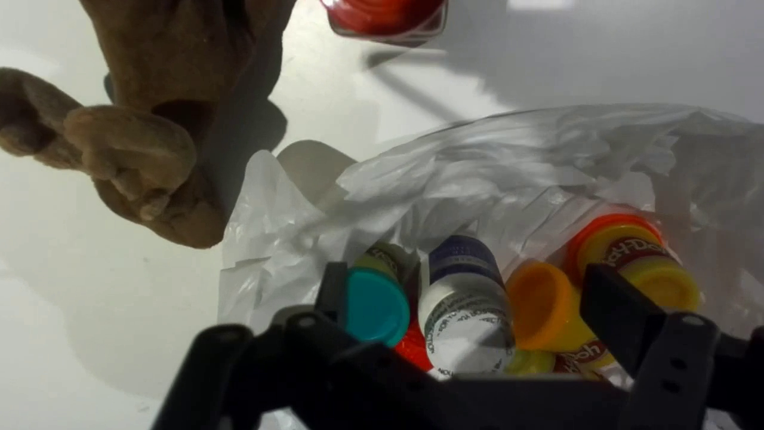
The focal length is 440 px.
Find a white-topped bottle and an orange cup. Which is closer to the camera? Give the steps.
White-topped bottle: pixel (468, 334), depth ~ 19.2 cm
Orange cup: pixel (536, 304), depth ~ 23.9 cm
Compare the depths: 19.2 < 23.9
Answer: white-topped bottle
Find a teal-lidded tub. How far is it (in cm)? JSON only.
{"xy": [376, 307], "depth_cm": 22.9}
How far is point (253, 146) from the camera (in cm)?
25.7
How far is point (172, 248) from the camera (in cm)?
28.6
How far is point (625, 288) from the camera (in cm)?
13.5
